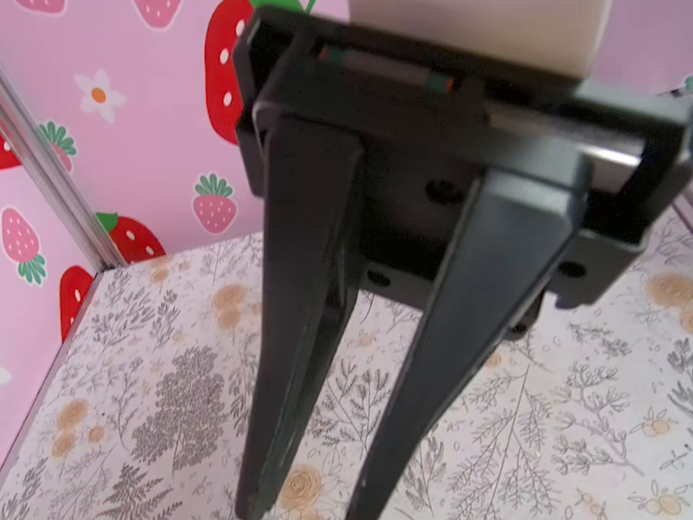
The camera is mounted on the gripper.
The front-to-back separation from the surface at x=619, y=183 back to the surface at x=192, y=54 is 54.3 cm.
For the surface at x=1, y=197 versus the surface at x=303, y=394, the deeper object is the surface at x=1, y=197.
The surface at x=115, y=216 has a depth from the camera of 79.2 cm.
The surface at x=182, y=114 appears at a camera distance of 70.6 cm.
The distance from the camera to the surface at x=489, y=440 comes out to 41.0 cm.
